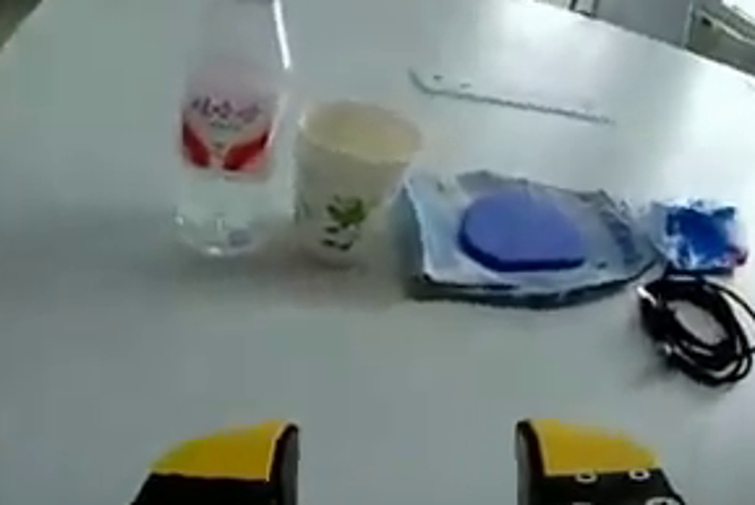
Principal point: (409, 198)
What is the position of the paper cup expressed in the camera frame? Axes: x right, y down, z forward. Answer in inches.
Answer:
(-1.2, -0.1, 11.5)
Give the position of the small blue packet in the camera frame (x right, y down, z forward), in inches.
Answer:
(11.0, 2.0, 19.0)
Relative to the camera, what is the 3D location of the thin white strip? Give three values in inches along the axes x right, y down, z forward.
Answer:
(5.1, -4.5, 26.4)
